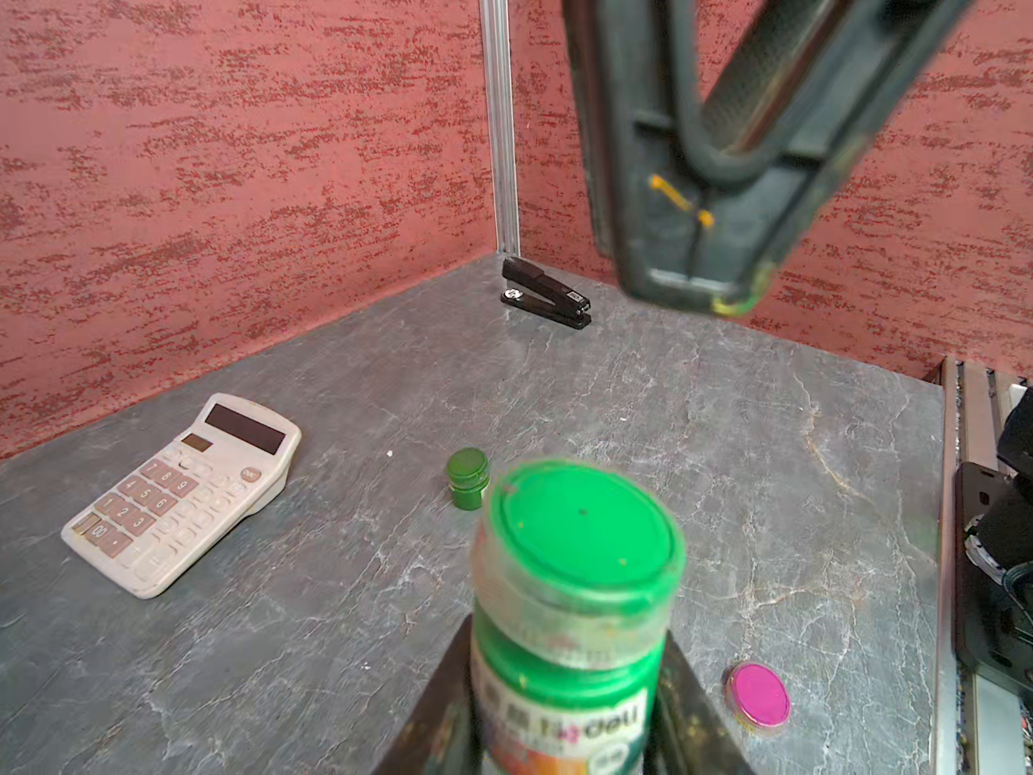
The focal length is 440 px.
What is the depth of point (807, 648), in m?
0.282
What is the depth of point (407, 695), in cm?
25.8
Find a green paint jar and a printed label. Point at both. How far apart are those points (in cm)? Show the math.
Green paint jar: at (580, 544), depth ≈ 6.3 cm
Printed label: at (536, 738), depth ≈ 6.2 cm
Gap in the image plane ≈ 2.6 cm
Depth gap = 6.3 − 6.2 = 0.1 cm
Distance = √(gap in the image plane² + depth gap²) = √(2.6² + 0.1²) = 2.6 cm
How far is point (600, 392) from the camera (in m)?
0.493
